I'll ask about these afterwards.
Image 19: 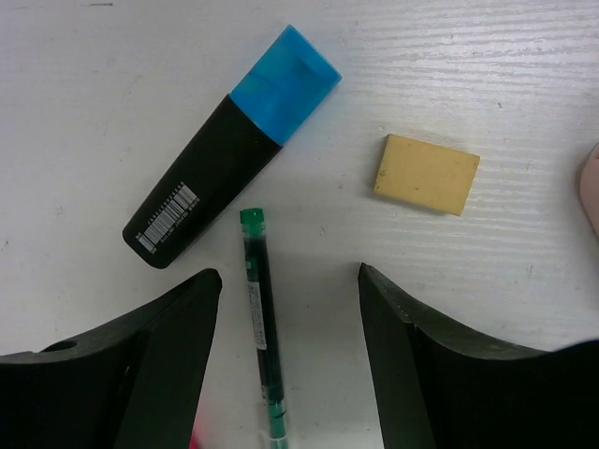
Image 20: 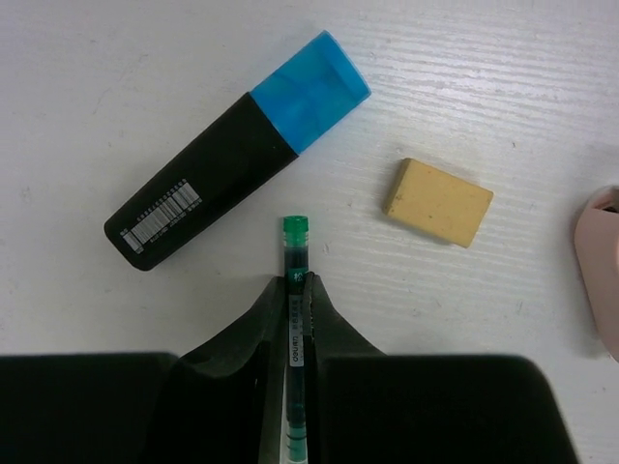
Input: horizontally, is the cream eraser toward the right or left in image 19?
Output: right
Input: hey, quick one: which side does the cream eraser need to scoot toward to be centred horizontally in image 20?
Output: left
